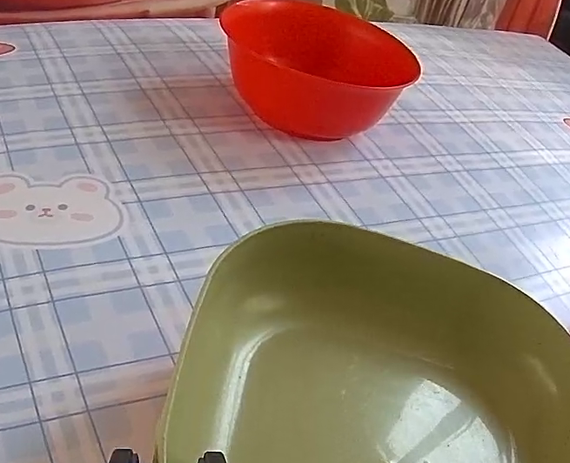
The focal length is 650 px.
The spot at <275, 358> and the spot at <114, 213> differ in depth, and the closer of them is the spot at <275, 358>.
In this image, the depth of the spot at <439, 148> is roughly 40 cm.
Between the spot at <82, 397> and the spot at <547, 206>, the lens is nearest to the spot at <82, 397>.
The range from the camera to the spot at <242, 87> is 35 cm.
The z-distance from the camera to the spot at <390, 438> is 19 cm.
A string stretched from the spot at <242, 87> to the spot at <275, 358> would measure 19 cm.
